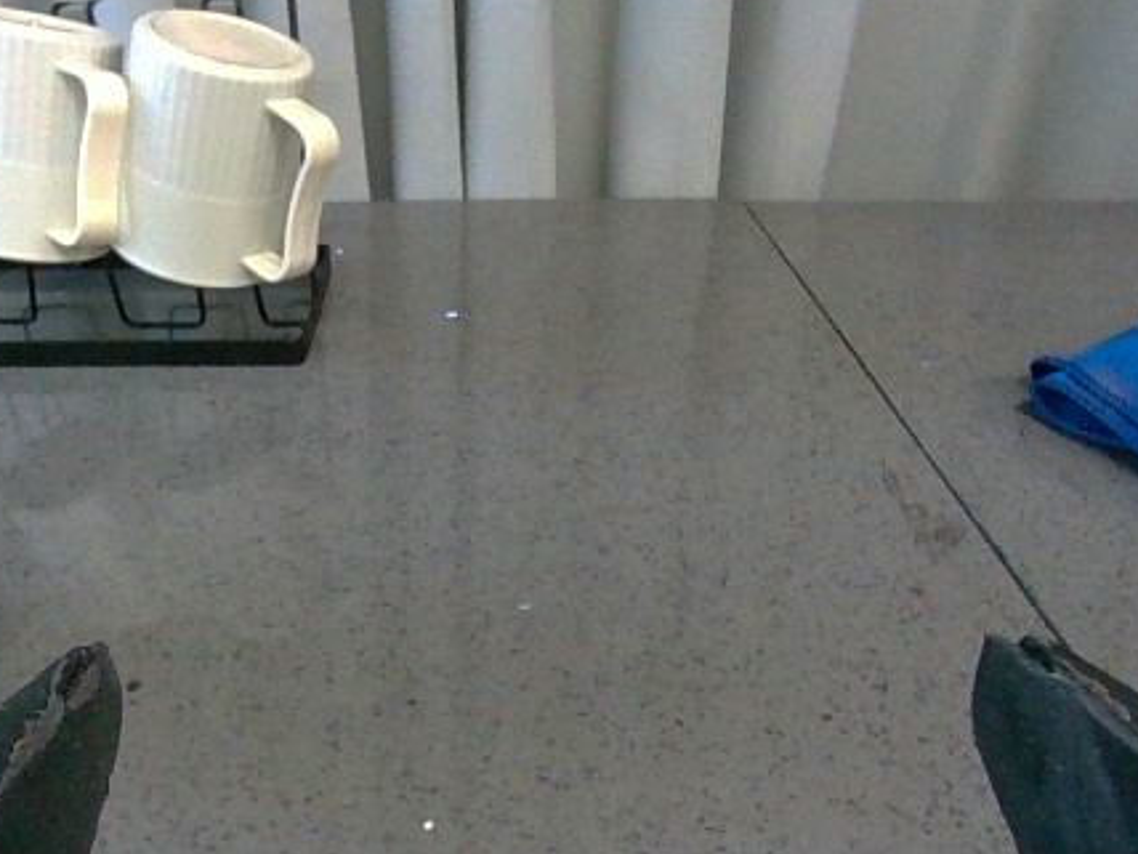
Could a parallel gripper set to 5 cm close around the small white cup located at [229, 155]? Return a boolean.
False
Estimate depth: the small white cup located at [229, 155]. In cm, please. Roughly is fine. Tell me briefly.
The z-distance from the camera to the small white cup located at [229, 155] is 44 cm.
